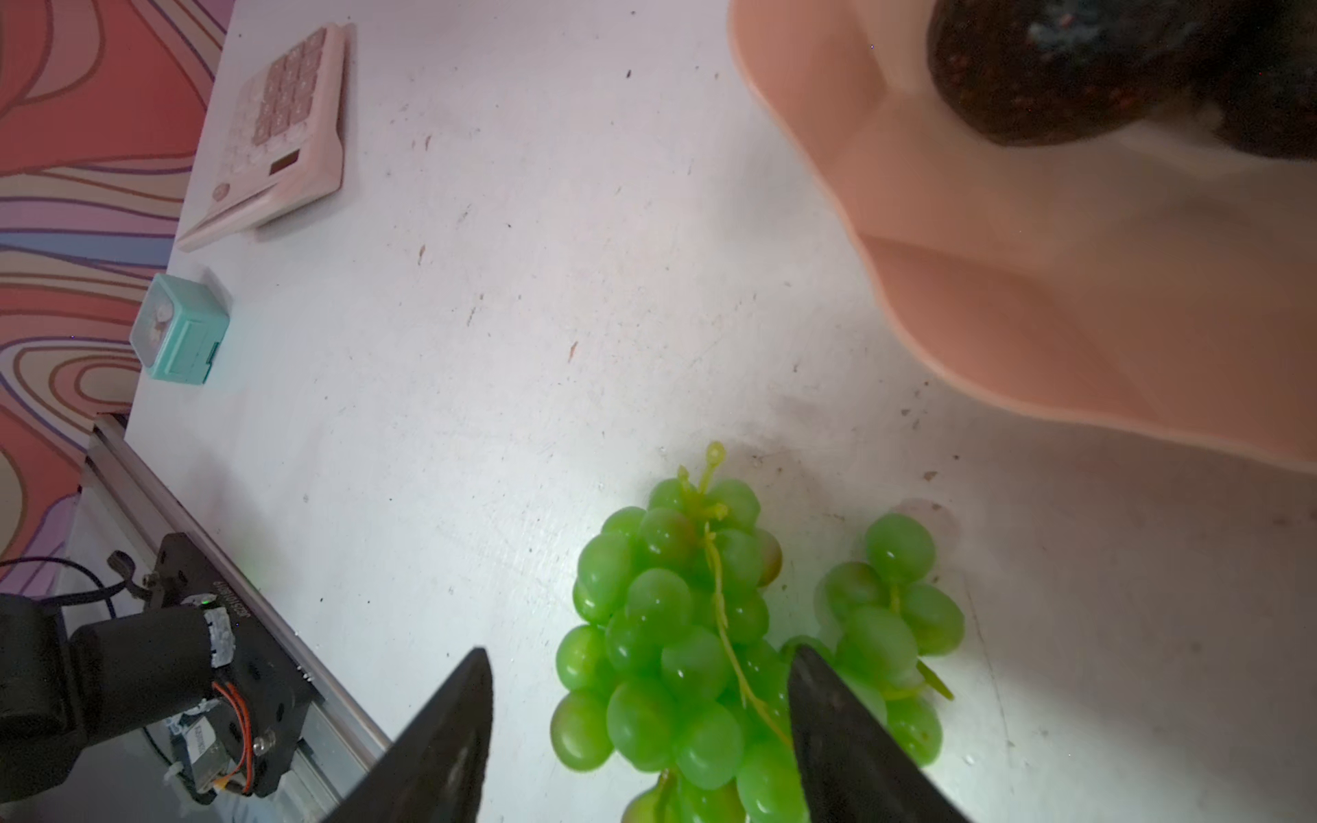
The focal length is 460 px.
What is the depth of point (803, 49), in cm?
12.5
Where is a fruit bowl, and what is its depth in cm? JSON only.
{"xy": [1095, 278], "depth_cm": 11.7}
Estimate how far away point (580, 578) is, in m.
0.137
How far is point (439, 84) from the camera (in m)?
0.271
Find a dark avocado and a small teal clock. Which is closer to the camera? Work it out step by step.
Dark avocado: pixel (1049, 73), depth ≈ 10.1 cm
Small teal clock: pixel (180, 324), depth ≈ 33.6 cm
Depths: 10.1 < 33.6
Closer: dark avocado
